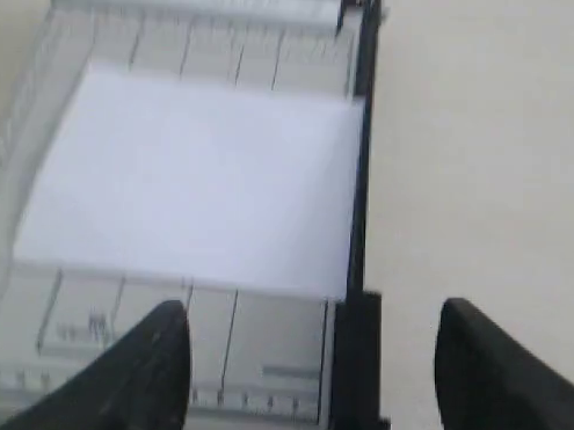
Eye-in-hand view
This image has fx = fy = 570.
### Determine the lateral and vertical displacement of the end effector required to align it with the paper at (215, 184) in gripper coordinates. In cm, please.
4.9 to the left and 2.8 down

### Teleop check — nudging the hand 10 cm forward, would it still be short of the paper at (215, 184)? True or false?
true

